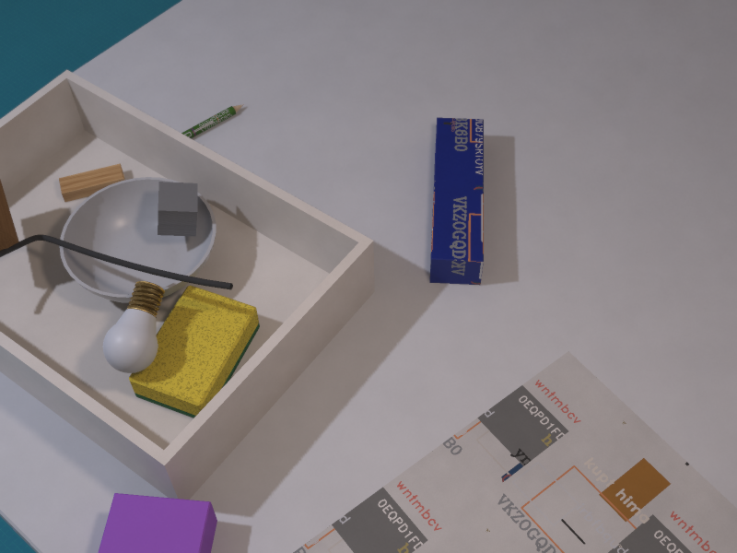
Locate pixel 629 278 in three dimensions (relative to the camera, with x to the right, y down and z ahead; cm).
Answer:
(24.2, 0.2, 89.8)

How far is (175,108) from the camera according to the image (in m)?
1.045

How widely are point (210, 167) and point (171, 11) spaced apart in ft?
1.078

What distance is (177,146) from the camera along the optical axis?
3.013 ft

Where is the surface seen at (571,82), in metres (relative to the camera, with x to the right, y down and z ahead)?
(0.222, -0.212, 1.059)

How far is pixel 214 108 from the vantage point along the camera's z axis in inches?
41.11

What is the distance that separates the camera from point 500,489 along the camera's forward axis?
775 millimetres

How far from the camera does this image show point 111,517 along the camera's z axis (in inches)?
28.60

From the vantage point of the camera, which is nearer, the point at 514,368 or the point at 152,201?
the point at 514,368

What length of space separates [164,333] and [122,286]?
3.54 inches

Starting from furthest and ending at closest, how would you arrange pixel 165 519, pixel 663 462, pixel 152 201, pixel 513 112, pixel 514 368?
pixel 513 112, pixel 152 201, pixel 514 368, pixel 663 462, pixel 165 519

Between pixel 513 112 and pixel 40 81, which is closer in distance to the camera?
pixel 513 112

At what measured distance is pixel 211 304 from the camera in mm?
848

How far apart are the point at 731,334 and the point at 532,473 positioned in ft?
0.756

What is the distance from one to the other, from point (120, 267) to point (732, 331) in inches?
22.05

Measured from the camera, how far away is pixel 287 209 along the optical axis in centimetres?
87.0

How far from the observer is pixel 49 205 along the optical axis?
3.150 feet
